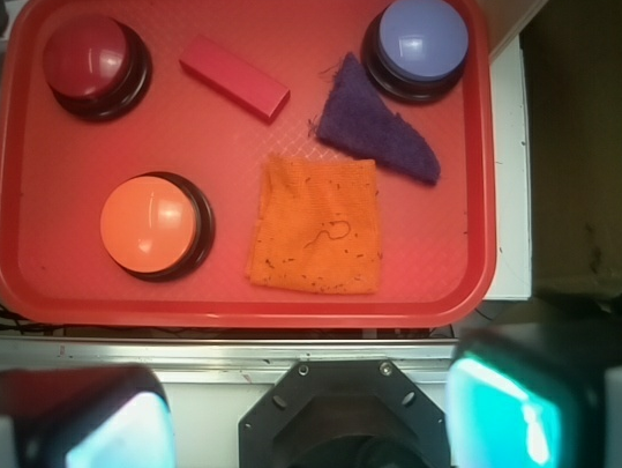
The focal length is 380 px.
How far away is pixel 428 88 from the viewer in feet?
0.972

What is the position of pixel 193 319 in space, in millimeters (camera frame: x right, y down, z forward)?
(-88, 63, 280)

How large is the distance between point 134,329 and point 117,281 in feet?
0.133

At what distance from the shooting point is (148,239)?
0.261 meters

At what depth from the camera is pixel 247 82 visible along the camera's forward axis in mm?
300

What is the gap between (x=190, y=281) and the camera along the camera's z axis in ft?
0.961

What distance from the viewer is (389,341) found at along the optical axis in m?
0.285

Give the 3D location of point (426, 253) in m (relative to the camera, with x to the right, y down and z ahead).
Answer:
(0.091, 0.015, 0.299)

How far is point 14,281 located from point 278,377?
0.734 ft

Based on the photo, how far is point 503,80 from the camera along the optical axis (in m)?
0.319

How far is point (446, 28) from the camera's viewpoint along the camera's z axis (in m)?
0.286

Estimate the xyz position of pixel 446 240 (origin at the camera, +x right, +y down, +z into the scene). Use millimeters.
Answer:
(107, 5, 301)

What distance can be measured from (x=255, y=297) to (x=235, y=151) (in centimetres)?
11.6

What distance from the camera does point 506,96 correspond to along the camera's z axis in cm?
31.9

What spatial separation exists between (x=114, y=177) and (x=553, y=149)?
358 mm

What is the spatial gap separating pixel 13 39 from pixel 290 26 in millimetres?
230

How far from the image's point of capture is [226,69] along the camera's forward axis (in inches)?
11.87

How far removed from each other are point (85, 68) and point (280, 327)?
9.60 inches
